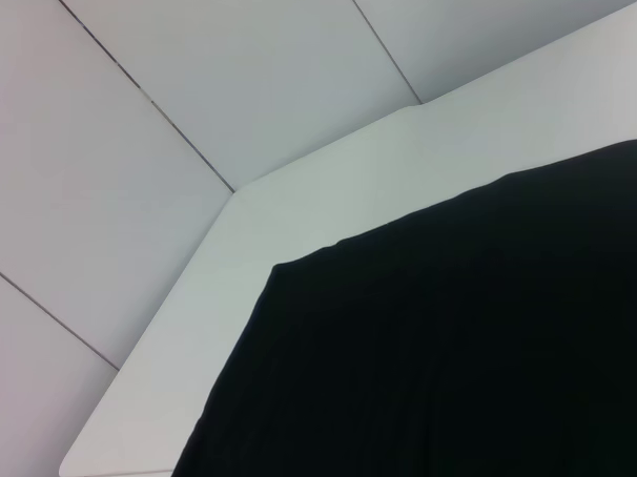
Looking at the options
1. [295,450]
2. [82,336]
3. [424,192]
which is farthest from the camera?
[82,336]

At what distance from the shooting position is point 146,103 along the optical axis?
106.6cm

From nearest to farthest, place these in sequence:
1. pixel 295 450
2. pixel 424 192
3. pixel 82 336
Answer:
1. pixel 295 450
2. pixel 424 192
3. pixel 82 336

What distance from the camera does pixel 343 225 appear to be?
31.09 inches

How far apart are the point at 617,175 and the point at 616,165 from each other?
0.049ft

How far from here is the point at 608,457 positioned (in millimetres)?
364

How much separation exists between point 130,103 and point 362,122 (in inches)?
14.92

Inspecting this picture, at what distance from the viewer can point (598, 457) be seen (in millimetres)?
367

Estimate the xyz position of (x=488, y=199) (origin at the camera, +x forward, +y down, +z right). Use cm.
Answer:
(62.9, -3.9, 16.8)

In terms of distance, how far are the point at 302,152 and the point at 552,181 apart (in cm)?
54.1

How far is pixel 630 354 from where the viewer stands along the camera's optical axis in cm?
40.3

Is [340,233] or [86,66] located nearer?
[340,233]

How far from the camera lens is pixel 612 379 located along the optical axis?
15.65 inches

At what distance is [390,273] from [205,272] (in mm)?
415

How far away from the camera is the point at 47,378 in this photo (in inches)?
34.39

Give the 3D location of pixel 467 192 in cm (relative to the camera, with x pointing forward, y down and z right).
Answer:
(66.2, -4.8, 15.5)

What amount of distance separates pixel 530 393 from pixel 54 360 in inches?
26.87

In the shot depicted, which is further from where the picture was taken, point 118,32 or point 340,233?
point 118,32

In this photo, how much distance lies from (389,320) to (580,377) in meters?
0.20

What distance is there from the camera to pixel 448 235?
2.058 feet

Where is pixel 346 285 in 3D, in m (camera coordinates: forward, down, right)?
(0.681, 0.050, 0.030)

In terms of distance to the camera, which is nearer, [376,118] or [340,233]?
[340,233]

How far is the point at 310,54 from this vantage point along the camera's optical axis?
0.96m
